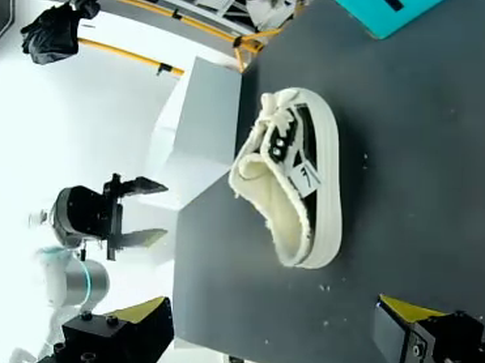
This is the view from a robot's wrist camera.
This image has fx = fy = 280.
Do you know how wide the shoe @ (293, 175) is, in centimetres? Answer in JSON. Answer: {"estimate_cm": 13.8}
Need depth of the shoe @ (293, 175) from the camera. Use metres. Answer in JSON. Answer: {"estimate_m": 0.306}
